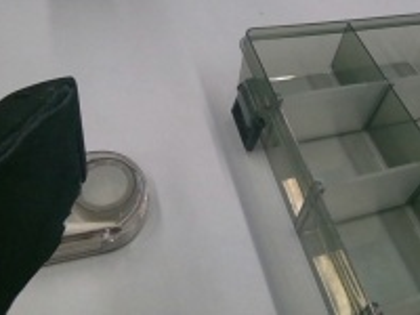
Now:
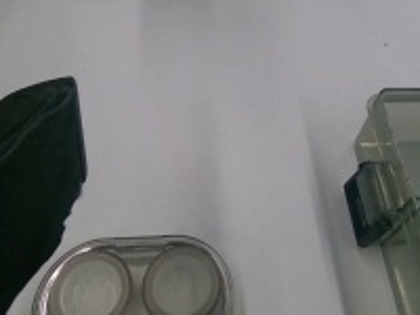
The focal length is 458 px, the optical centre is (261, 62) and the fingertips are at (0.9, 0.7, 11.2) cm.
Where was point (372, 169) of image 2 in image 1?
[246, 86]
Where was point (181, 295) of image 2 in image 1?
[104, 191]
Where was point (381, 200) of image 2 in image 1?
[254, 105]
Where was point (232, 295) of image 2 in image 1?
[147, 194]
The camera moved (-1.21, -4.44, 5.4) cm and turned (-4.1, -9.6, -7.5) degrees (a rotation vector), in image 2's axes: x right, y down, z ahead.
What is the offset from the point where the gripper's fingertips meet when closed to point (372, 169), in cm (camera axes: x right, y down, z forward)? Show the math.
In image 1: (246, 86)
Lens distortion: small
Without the rotation = (246, 86) rotated by (4.1, 9.6, 7.5) degrees = (322, 56)
Disparity in y = 56 - 169 = -113 px
Pixels from centre = 56 - 62 = -6 px
Depth = (focal length * move down - pixels from centre * move ahead) / disparity = (458 * (-4.44) - (-6) * 5.4) / (-113) = (-2033.52 - (-32.4)) / (-113) = -2001.12 / (-113) = 17.7 cm
Right of the camera = (x - centre x) * depth / focal length = (372 - 261) * 17.7 / 458 = 4.3 cm
Down from the camera = (y - centre y) * depth / focal length = (169 - 62) * 17.7 / 458 = 4.1 cm
Offset = (right, down, depth) - fingertips = (4.3, 4.1, 17.7) - (0.9, 0.7, 11.2) = (3.4, 3.4, 6.5) cm
Between the fingers? no
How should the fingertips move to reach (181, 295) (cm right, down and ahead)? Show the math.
In image 1: (104, 191)
Lens distortion: small
Without the rotation = (104, 191) rotated by (4.1, 9.6, 7.5) degrees = (175, 136)
Disparity in y = 136 - 295 = -159 px
Pixels from centre = 136 - 62 = 74 px
Depth = (focal length * move down - pixels from centre * move ahead) / disparity = (458 * (-4.44) - 74 * 5.4) / (-159) = (-2033.52 - 399.6) / (-159) = -2433.12 / (-159) = 15.3 cm
Right of the camera = (x - centre x) * depth / focal length = (181 - 261) * 15.3 / 458 = -2.7 cm
Down from the camera = (y - centre y) * depth / focal length = (295 - 62) * 15.3 / 458 = 7.8 cm
Offset = (right, down, depth) - fingertips = (-2.7, 7.8, 15.3) - (0.9, 0.7, 11.2) = (-3.6, 7.1, 4.1) cm
Between the fingers? no
